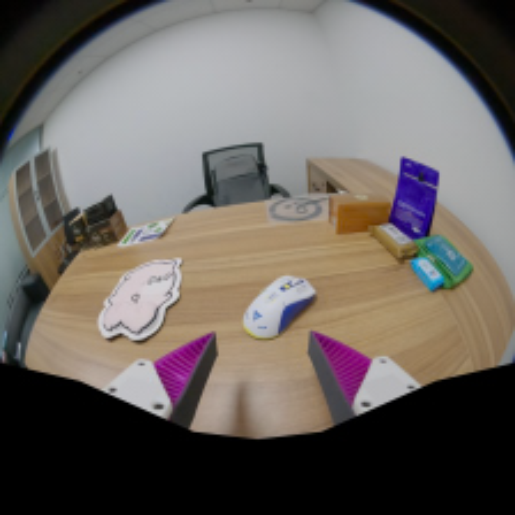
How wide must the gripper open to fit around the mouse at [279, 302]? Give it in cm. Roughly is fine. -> Around 6 centimeters.
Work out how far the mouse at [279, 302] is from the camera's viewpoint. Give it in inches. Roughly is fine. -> Around 11 inches.
